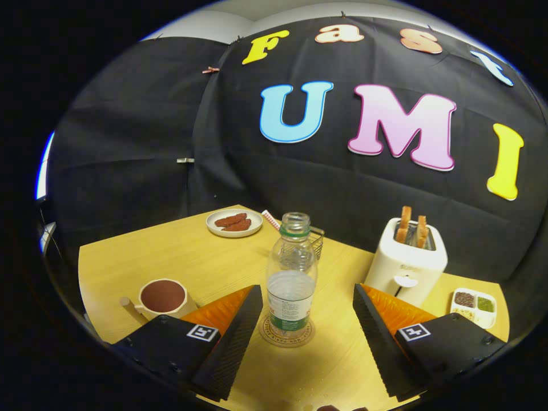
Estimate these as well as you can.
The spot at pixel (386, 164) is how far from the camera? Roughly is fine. Estimated at 467mm.
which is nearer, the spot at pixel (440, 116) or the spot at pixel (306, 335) The spot at pixel (306, 335), I think.
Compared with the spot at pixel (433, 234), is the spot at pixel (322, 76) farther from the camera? yes
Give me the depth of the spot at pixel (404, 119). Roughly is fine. The camera is 396mm from the spot at pixel (404, 119).
